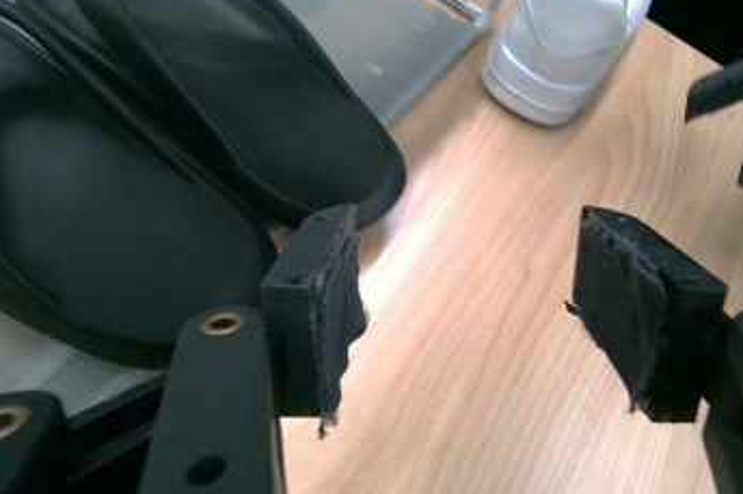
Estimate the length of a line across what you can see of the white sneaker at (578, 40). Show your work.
True span ≈ 7.5 cm
Opposite edges: (517, 7), (614, 60)
Span in the image = √((614 - 517)² + (60 - 7)²) = 111 px
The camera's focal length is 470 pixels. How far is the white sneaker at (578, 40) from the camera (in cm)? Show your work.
Depth = focal length · true span / span in the image = 470 · 7.5 / 111 = 31.8 cm
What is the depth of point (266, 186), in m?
0.236
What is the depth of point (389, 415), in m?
0.234
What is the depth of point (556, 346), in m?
0.274
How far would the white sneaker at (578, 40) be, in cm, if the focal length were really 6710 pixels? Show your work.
Depth = focal length · true span / span in the image = 6710 · 7.5 / 111 = 453.4 cm
